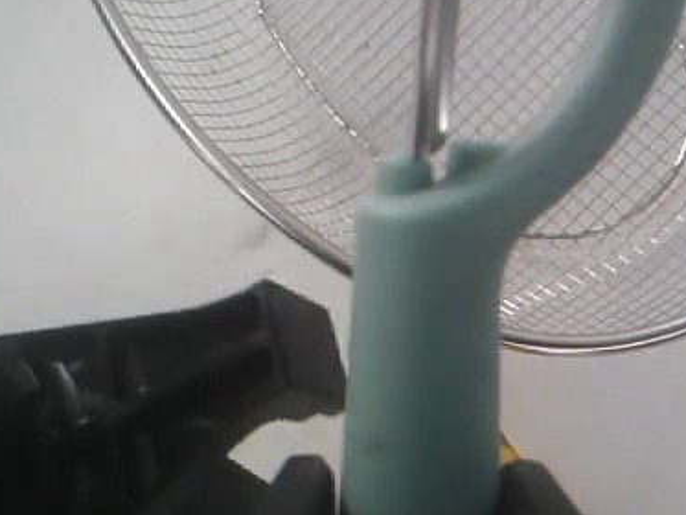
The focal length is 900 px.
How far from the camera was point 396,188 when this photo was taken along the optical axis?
10.4 cm

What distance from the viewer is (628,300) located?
0.296m

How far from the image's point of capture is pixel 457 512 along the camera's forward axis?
10.3cm

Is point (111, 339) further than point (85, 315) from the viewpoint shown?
No

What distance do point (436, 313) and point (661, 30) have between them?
40 mm

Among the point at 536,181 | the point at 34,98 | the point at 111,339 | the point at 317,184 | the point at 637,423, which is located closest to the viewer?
the point at 536,181

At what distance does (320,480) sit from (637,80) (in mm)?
59

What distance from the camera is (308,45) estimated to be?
370 millimetres

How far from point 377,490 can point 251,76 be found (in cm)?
28.6

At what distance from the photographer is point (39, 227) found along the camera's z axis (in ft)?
1.257

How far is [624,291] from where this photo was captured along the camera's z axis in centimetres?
30.5

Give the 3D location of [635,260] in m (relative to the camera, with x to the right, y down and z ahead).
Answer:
(0.106, 0.001, 0.324)

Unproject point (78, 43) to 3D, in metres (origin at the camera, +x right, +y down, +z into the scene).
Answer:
(-0.109, -0.089, 0.393)

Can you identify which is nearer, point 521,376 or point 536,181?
point 536,181

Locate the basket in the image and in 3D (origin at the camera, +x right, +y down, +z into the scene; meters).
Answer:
(657,335), at (0.094, 0.023, 0.265)

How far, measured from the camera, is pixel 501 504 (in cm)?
10.6

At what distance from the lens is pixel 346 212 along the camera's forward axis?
354 millimetres

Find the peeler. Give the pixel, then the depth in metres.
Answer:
(416, 309), 0.101 metres

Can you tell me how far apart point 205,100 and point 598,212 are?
16.0cm
